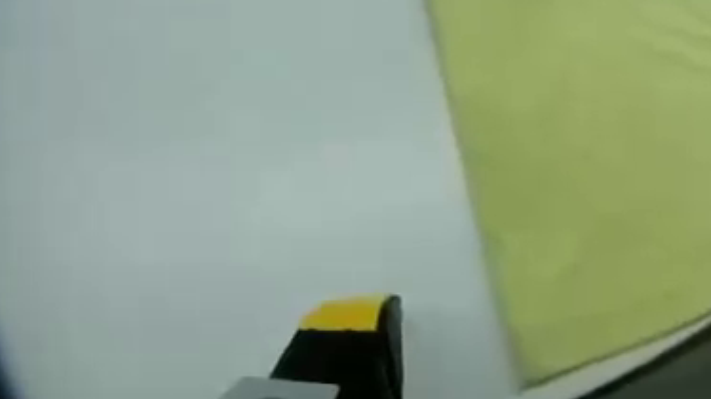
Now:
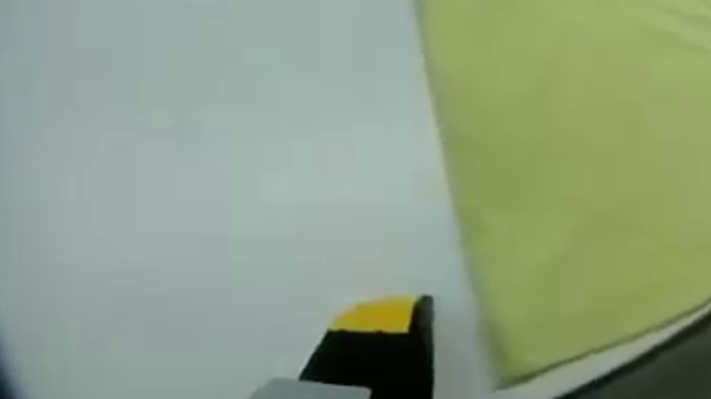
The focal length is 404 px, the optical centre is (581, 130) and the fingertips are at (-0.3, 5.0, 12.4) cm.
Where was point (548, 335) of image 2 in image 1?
[563, 340]
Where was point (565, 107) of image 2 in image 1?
[576, 127]
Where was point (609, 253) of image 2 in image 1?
[620, 263]
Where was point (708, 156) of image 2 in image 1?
out of view
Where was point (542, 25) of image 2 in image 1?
[553, 51]
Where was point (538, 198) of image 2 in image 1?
[551, 212]
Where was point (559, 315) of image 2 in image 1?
[573, 322]
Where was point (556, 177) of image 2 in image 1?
[567, 192]
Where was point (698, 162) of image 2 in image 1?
[705, 176]
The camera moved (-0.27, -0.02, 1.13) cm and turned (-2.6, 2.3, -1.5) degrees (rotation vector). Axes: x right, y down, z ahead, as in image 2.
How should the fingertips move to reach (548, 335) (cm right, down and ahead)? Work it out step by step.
Match in image 1: (563, 340)
Lens distortion: too large to triangulate
Depth by eye ≈ 13.0 cm
Right of the camera ≈ -1.2 cm
Down from the camera ≈ 7.3 cm
From the fingertips = (right, down, depth) - fingertips = (-1.2, 7.3, 13.0) - (-0.3, 5.0, 12.4) = (-0.9, 2.3, 0.6) cm
Would the fingertips close on that exact spot? no
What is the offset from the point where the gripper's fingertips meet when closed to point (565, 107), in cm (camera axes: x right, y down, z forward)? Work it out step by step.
Match in image 1: (576, 127)
Lens distortion: small
Corrected for the turn = (576, 127) rotated by (2.6, -2.3, 1.5) degrees = (560, 108)
Parallax in x = 560 - 565 = -5 px, too small to triangulate
Depth by eye ≈ 18.2 cm
Right of the camera = (x - centre x) * depth / focal length = (565 - 581) * 18.2 / 404 = -0.7 cm
Down from the camera = (y - centre y) * depth / focal length = (107 - 130) * 18.2 / 404 = -1.0 cm
From the fingertips = (right, down, depth) - fingertips = (-0.7, -1.0, 18.2) - (-0.3, 5.0, 12.4) = (-0.4, -6.0, 5.8) cm
Would the fingertips close on that exact spot? no
